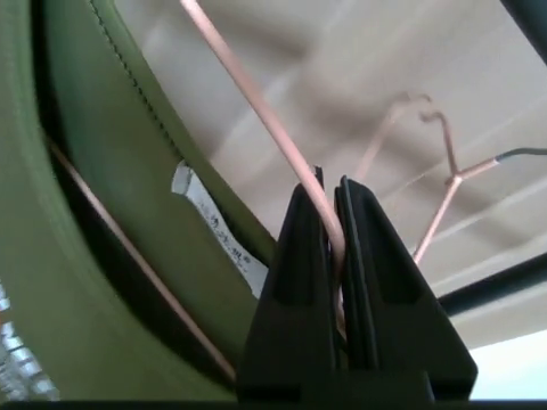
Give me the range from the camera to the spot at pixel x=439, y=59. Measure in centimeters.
31.5cm.
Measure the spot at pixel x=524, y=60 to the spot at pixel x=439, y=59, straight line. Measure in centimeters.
8.3cm.
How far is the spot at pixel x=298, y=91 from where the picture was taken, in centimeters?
35.2cm.
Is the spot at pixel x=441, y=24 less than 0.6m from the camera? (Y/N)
Y.
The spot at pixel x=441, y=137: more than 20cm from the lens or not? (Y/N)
Y.
